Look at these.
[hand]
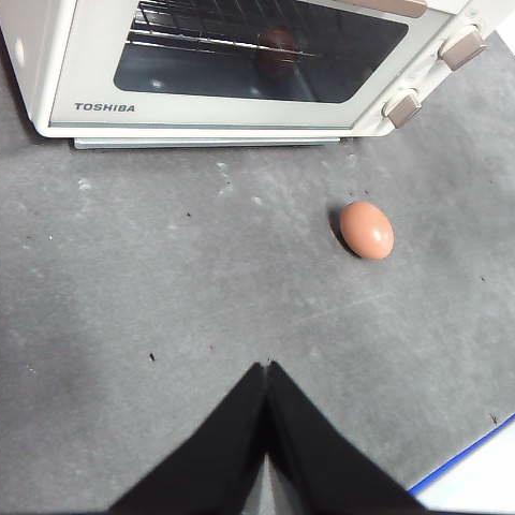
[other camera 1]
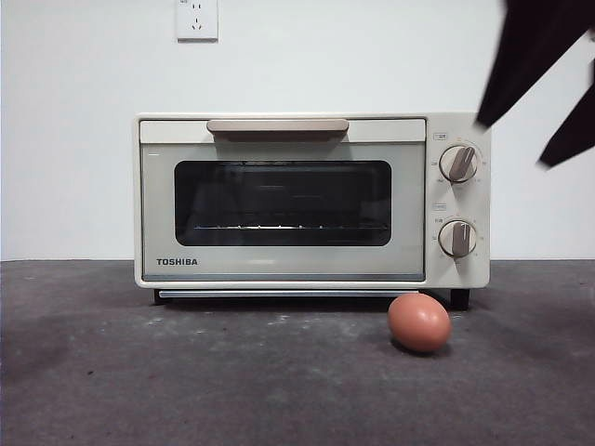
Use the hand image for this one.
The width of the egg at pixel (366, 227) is 60 millimetres.
